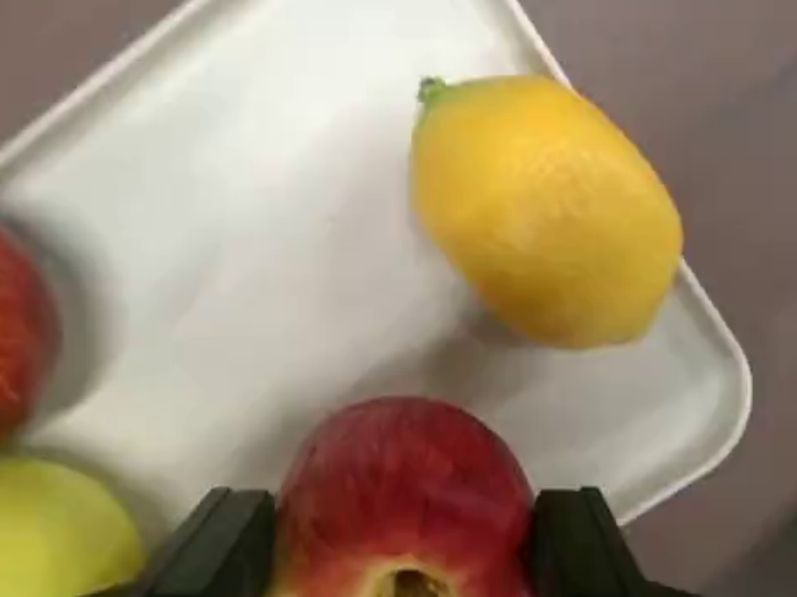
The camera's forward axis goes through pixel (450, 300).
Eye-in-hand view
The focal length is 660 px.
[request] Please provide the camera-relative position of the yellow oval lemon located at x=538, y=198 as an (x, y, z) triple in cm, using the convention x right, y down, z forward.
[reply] (2.1, -2.5, 16.1)
